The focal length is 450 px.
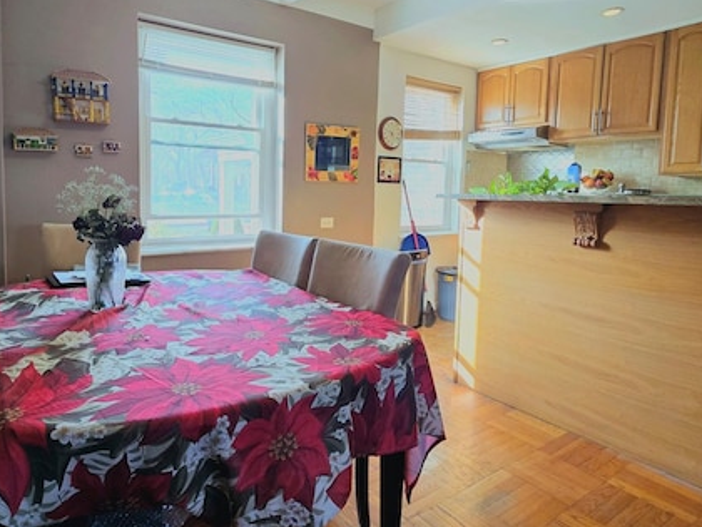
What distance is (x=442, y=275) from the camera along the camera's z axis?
450cm

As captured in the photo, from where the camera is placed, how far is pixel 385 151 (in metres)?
4.11

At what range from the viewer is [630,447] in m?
2.28

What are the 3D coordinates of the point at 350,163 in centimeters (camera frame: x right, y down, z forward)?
(-3, -86, 383)

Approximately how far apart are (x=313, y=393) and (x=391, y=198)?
3.36 m

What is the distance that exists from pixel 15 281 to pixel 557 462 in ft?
9.70

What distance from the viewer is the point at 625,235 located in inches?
87.4

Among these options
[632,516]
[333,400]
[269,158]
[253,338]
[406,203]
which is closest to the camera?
[333,400]

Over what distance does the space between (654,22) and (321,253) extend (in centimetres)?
324

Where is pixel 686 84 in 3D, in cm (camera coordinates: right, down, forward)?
(240, -131, 348)

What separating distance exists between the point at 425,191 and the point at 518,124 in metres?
1.06

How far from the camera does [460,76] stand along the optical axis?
4.59 meters

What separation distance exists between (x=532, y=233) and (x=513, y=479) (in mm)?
1219

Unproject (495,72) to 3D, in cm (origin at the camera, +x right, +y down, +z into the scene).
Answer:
(142, -192, 459)

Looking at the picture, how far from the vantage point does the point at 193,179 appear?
313cm

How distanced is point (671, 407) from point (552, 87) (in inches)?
119

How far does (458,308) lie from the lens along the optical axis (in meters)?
3.00

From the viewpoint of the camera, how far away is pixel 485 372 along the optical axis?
2849mm

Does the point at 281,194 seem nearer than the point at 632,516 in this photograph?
No

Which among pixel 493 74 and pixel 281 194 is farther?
pixel 493 74

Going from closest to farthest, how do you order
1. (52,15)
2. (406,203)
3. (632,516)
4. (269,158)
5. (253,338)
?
1. (253,338)
2. (632,516)
3. (52,15)
4. (269,158)
5. (406,203)

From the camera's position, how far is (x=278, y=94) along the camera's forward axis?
134 inches

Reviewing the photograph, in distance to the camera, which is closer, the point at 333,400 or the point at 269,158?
the point at 333,400
